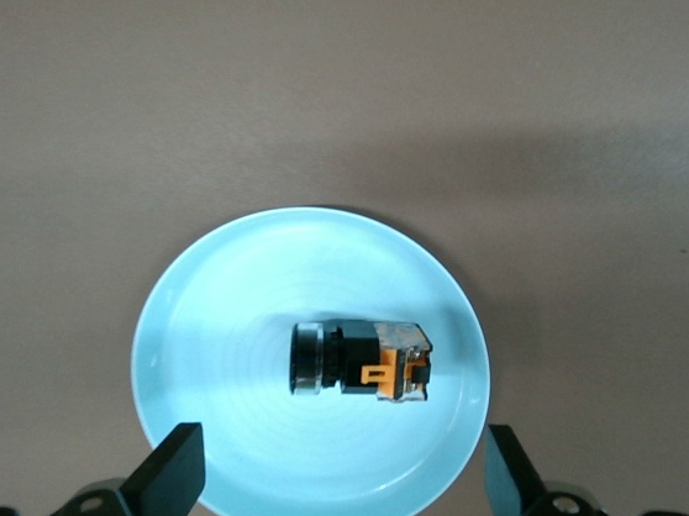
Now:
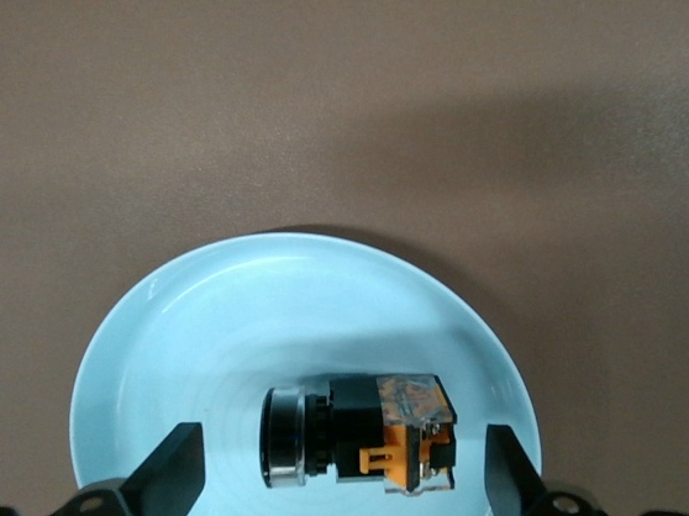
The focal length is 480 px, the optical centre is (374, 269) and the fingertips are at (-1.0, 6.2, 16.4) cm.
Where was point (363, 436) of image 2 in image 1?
[365, 357]
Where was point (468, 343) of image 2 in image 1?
[443, 301]
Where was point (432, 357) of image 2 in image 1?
[415, 311]
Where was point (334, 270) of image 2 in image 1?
[347, 240]
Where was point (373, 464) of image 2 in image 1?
[371, 378]
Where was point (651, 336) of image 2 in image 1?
[573, 303]
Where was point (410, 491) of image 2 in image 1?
[395, 400]
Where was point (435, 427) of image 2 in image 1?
[416, 353]
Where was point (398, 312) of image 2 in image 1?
[393, 275]
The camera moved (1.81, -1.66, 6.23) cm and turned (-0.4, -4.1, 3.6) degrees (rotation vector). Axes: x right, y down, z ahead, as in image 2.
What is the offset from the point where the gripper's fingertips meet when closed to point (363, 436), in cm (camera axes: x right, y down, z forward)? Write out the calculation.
In image 1: (365, 357)
Lens distortion: small
Without the rotation = (365, 357) rotated by (0.4, 4.1, -3.6) degrees = (405, 353)
Disparity in y = 353 − 436 = -83 px
Pixels from centre = 353 − 269 = 84 px
Depth = (focal length × move down − pixels from centre × move ahead) ÷ disparity = (480 × (-1.66) − 84 × 6.23) ÷ (-83) = (-796.8 − 523.32) ÷ (-83) = -1320.12 ÷ (-83) = 15.9 cm
Right of the camera = (x − centre x) × depth ÷ focal length = (363 − 374) × 15.9 ÷ 480 = -0.4 cm
Down from the camera = (y − centre y) × depth ÷ focal length = (436 − 269) × 15.9 ÷ 480 = 5.5 cm
Offset = (right, down, depth) − fingertips = (-0.4, 5.5, 15.9) − (-1.0, 6.2, 16.4) = (0.6, -0.7, -0.5) cm
Between the fingers? yes
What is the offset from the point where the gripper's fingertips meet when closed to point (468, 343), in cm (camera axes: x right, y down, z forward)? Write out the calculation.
In image 1: (443, 301)
Lens distortion: small
Without the rotation = (443, 301) rotated by (0.4, 4.1, -3.6) degrees = (480, 292)
Disparity in y = 292 − 343 = -51 px
Pixels from centre = 292 − 269 = 23 px
Depth = (focal length × move down − pixels from centre × move ahead) ÷ disparity = (480 × (-1.66) − 23 × 6.23) ÷ (-51) = (-796.8 − 143.29) ÷ (-51) = -940.09 ÷ (-51) = 18.4 cm
Right of the camera = (x − centre x) × depth ÷ focal length = (468 − 374) × 18.4 ÷ 480 = 3.6 cm
Down from the camera = (y − centre y) × depth ÷ focal length = (343 − 269) × 18.4 ÷ 480 = 2.8 cm
Offset = (right, down, depth) − fingertips = (3.6, 2.8, 18.4) − (-1.0, 6.2, 16.4) = (4.6, -3.4, 2.0) cm
Between the fingers? no
